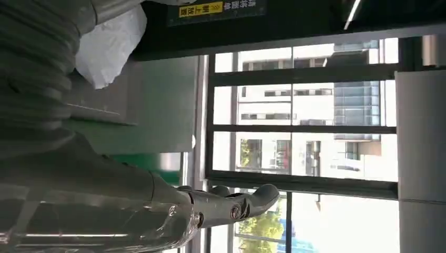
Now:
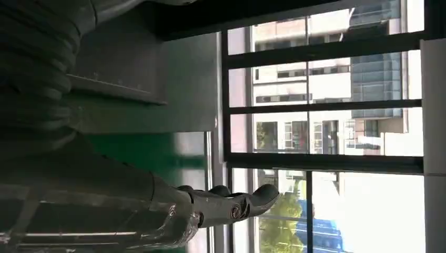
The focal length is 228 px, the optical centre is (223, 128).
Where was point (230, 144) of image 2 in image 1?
[212, 161]
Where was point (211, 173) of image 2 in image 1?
hidden
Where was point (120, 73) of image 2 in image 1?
[84, 94]
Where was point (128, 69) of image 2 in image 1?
[95, 89]
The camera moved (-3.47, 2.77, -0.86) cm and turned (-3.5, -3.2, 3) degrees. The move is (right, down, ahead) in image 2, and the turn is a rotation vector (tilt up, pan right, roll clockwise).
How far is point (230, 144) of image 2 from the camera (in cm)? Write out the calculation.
In image 1: (212, 161)
Lens distortion: small
Corrected for the turn = (212, 161) rotated by (3.5, 3.2, -3) degrees = (226, 147)
Parallax in x = 226 - 230 = -4 px, too small to triangulate
Depth ≈ 282.1 cm
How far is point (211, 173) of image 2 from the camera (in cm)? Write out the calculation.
In image 1: hidden, so can't triangulate
Depth ≈ 97.4 cm
